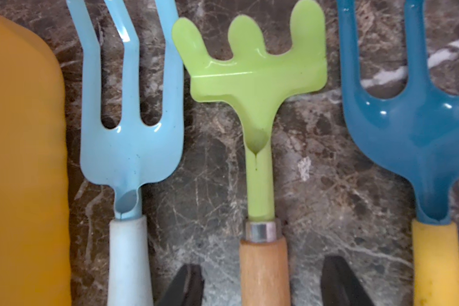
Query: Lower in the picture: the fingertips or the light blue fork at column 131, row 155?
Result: The fingertips
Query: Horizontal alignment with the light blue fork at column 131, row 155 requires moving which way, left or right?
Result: Left
